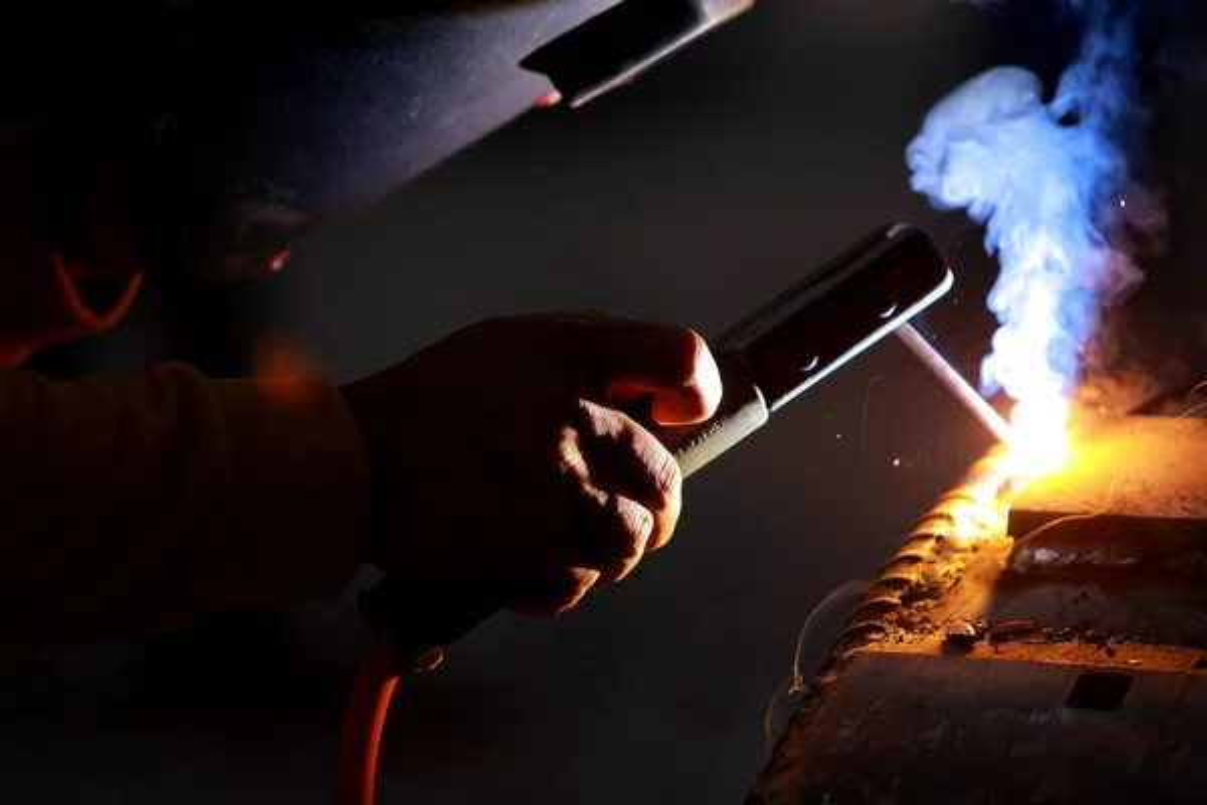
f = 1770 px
Before I go further, how long is the black handle? A rough figure will do.
Based on the photo, the length of the black handle is estimated at 6 inches.
Of the electrode rod and the welding electrode holder located at (745, 401), which lies nearer to the camera?
Of the welding electrode holder located at (745, 401) and the electrode rod, the one nearer the lens is the welding electrode holder.
If you measured the welding electrode holder located at (745, 401) with a tape, what would you get along its longest side? A rough figure will do.
The true length of the welding electrode holder located at (745, 401), not its pixel size, is 9 inches.
check: width of the welding electrode holder located at (745, 401) < 0.76 inches? (yes/no)
no
Estimate the camera's range to the black handle. A rough figure will do.
The black handle is at a depth of 22 inches.
